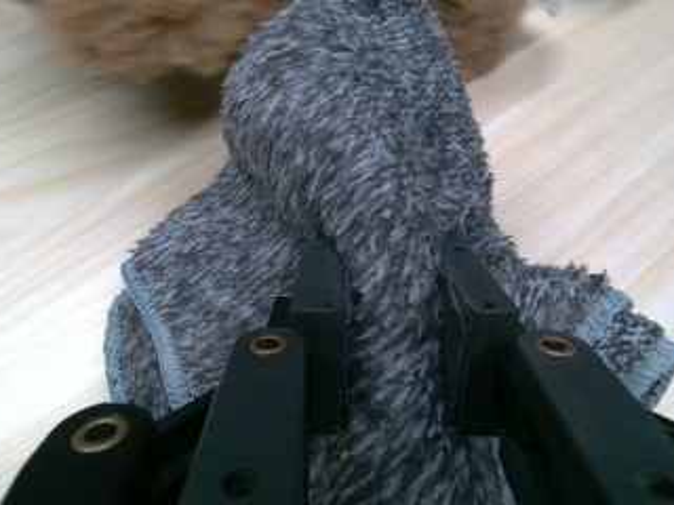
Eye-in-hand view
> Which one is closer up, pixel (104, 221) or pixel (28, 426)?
pixel (28, 426)
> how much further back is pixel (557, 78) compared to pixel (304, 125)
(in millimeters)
124
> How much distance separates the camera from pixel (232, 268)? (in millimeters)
114
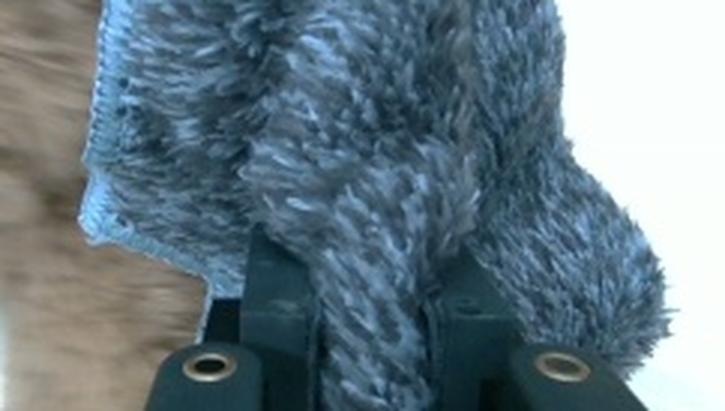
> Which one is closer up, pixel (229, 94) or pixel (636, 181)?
pixel (229, 94)
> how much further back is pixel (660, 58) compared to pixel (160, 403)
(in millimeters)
148
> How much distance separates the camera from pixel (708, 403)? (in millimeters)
181
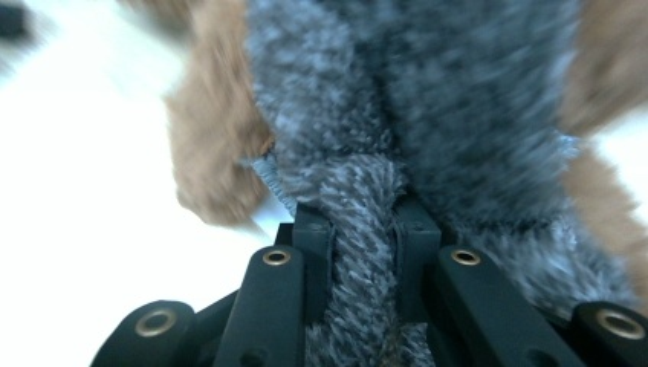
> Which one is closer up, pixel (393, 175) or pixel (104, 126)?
pixel (393, 175)
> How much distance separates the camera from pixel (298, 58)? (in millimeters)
78
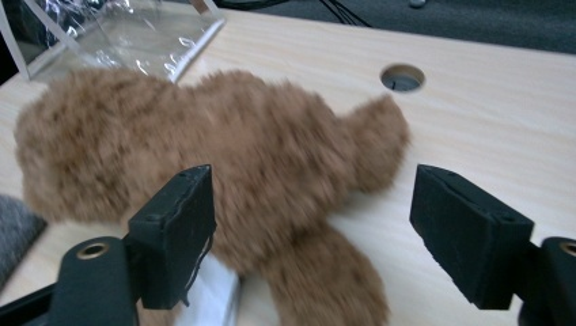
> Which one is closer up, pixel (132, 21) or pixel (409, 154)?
pixel (409, 154)
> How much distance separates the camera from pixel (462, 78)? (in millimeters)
330
